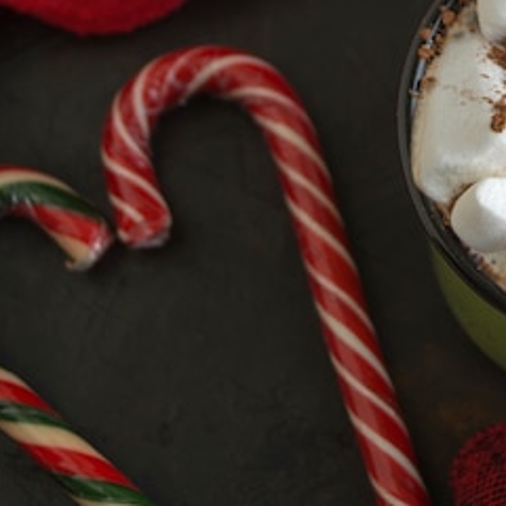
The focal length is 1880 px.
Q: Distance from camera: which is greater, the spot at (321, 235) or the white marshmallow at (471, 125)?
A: the spot at (321, 235)
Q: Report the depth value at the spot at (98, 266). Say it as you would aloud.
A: forty-four centimetres
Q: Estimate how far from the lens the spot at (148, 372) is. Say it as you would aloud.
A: forty-three centimetres
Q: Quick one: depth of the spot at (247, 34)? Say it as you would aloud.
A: forty-seven centimetres
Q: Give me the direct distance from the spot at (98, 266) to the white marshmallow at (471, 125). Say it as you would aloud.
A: twelve centimetres
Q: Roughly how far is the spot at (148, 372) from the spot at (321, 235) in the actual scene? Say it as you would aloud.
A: five centimetres
